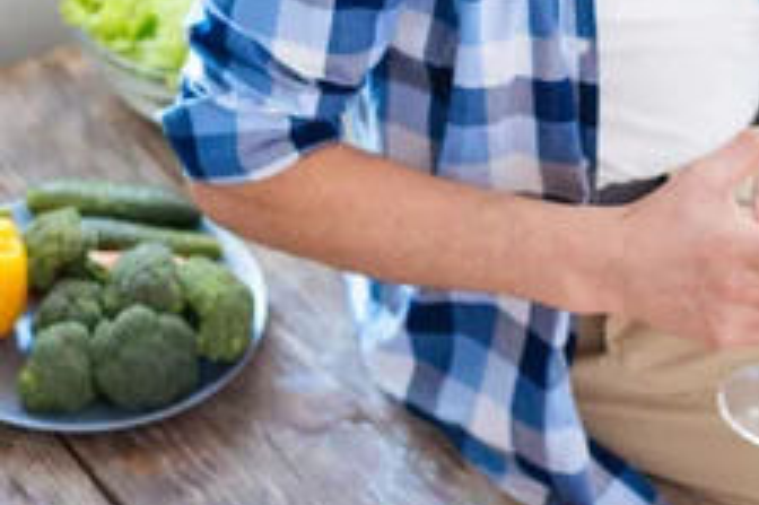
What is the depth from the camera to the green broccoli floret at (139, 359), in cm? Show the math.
Edge pixels: (91, 359), (200, 359)
Actual span parallel to the image plane ≈ 8.5 cm
Span in the image = 200 − 91 = 109 px
Focal length ≈ 2500 px
Depth = focal length × actual span / span in the image = 2500 × 8.5 / 109 = 195.0 cm
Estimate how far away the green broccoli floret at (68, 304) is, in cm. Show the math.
Edge pixels: (35, 309), (103, 309)
Actual span parallel to the image plane ≈ 5.4 cm
Span in the image = 103 − 35 = 68 px
Depth = focal length × actual span / span in the image = 2500 × 5.4 / 68 = 198.5 cm
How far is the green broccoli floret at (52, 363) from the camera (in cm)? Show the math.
Edge pixels: (57, 322), (57, 416)
Actual span parallel to the image plane ≈ 7.3 cm
Span in the image = 416 − 322 = 94 px
Depth = focal length × actual span / span in the image = 2500 × 7.3 / 94 = 194.1 cm
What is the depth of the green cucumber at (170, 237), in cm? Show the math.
Edge pixels: (86, 232), (221, 241)
Actual span parallel to the image plane ≈ 11.3 cm
Span in the image = √((221 − 86)² + (241 − 232)²) = 135 px
Depth = focal length × actual span / span in the image = 2500 × 11.3 / 135 = 209.3 cm
